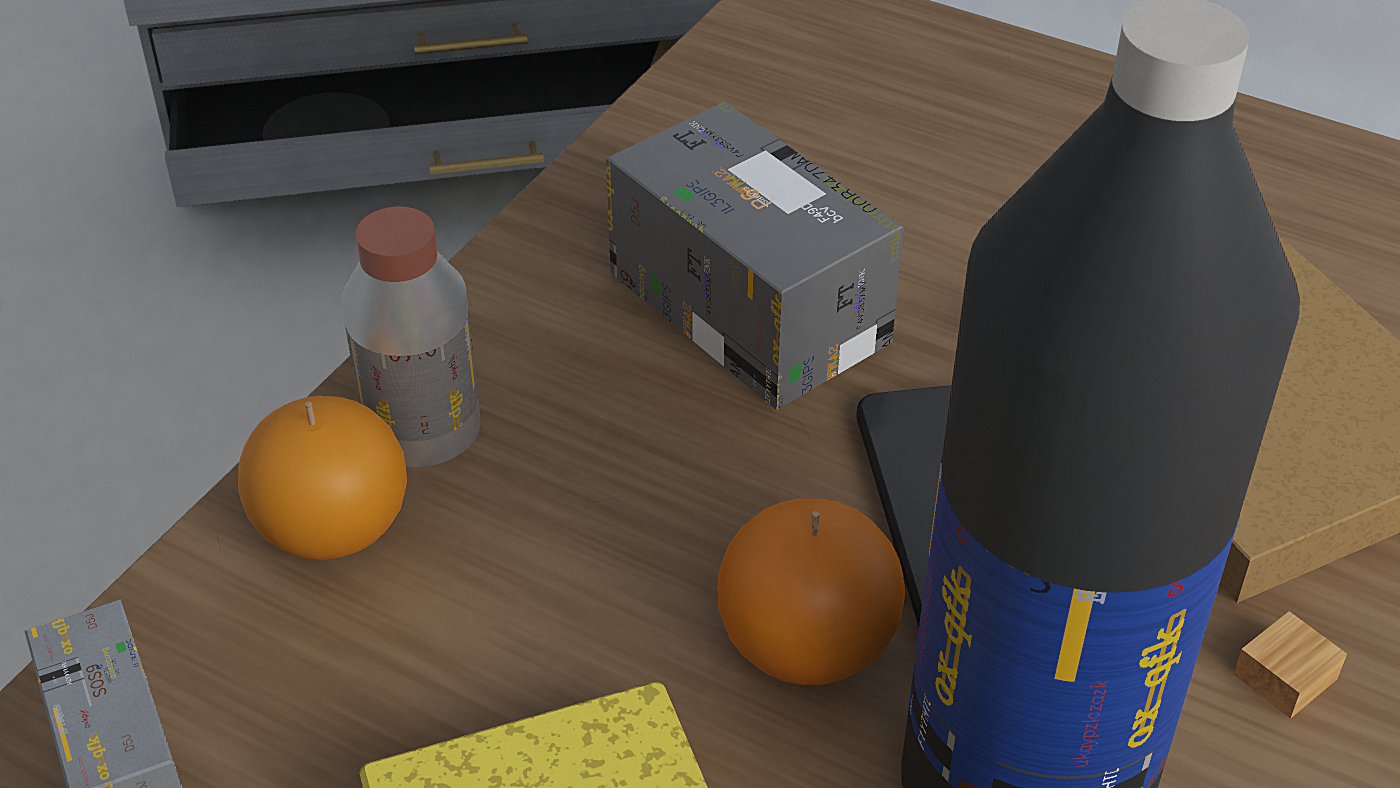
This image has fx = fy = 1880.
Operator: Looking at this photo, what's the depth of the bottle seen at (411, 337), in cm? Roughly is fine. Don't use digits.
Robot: Seventy-three centimetres
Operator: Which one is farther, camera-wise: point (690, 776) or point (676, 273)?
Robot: Point (676, 273)
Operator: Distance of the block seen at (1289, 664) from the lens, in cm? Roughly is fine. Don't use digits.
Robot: Sixty-eight centimetres
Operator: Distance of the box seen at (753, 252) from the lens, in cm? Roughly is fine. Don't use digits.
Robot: Seventy-seven centimetres
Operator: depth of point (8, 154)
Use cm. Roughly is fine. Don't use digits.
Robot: Two hundred forty-five centimetres
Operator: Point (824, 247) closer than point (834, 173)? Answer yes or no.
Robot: Yes
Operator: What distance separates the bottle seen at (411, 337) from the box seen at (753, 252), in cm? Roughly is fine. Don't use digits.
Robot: Fifteen centimetres
